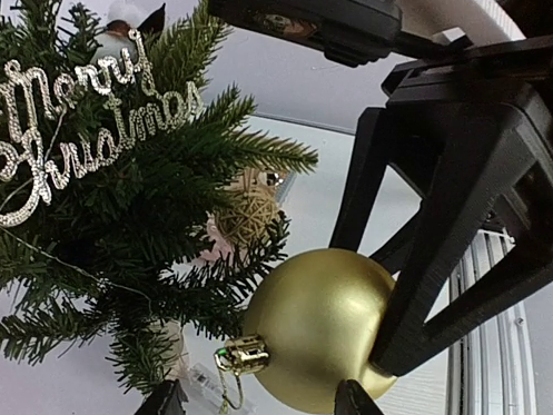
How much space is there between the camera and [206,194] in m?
0.17

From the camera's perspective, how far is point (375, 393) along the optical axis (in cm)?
10.6

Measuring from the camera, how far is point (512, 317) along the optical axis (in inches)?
17.14

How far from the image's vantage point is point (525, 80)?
8.6cm

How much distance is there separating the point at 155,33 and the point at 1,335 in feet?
0.57

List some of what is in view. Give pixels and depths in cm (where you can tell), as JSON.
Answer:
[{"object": "cap", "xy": [239, 357], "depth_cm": 10.4}, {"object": "small wicker ball", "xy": [246, 209]}]

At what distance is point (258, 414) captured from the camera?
0.35 meters

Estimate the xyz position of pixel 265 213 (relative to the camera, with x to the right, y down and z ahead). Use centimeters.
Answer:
(-0.9, 0.5, 30.8)

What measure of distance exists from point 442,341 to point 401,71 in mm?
108

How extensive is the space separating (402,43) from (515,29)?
0.04 metres

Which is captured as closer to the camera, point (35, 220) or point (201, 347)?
point (35, 220)

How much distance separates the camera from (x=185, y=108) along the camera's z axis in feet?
0.58

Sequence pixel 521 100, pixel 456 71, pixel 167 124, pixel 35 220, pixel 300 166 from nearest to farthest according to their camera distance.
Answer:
1. pixel 521 100
2. pixel 456 71
3. pixel 35 220
4. pixel 167 124
5. pixel 300 166

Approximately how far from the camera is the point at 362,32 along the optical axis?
3.71 inches

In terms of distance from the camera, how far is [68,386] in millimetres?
347

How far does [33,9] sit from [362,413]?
201 millimetres

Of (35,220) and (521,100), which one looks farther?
(35,220)

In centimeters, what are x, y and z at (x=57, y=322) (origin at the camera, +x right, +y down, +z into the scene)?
(-11.7, 6.2, 17.3)
